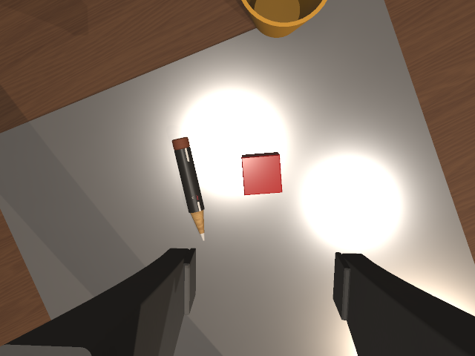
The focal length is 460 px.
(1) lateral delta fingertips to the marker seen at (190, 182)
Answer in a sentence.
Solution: The lateral offset of the marker seen at (190, 182) from the gripper fingertips is 0.065 m left.
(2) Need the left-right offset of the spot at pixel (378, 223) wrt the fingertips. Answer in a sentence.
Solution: Centering the tool tip on the spot at pixel (378, 223) calls for a sideways translation of 0.122 m right.
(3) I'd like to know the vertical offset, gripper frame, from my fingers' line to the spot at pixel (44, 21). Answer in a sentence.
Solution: To line the gripper up with the spot at pixel (44, 21) in its own frame, it must move 0.134 m up.
